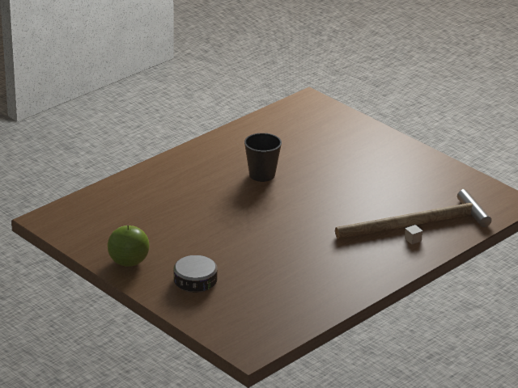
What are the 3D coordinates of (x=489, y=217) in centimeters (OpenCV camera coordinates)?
(47.2, 4.9, 350.5)

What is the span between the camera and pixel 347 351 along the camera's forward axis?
4.246m

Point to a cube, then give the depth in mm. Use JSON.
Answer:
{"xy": [413, 234], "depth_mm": 3443}

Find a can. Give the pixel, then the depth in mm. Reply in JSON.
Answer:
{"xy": [195, 273], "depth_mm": 3288}

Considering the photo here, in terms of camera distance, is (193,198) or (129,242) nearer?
(129,242)

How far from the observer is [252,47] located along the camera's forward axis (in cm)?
565.3

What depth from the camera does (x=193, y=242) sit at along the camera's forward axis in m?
3.442

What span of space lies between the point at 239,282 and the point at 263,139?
1.472ft

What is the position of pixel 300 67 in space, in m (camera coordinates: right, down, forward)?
(0.135, -0.410, 5.537)

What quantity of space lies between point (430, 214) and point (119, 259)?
0.653 m

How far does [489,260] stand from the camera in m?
4.602

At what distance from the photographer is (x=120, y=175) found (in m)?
3.658

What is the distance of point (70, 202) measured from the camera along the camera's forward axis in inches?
140.28

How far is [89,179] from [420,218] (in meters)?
1.640

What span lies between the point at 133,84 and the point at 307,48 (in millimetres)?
617

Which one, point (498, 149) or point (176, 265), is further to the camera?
point (498, 149)

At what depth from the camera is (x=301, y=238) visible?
11.362 ft

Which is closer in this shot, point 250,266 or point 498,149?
point 250,266

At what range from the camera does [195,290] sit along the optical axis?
10.786ft
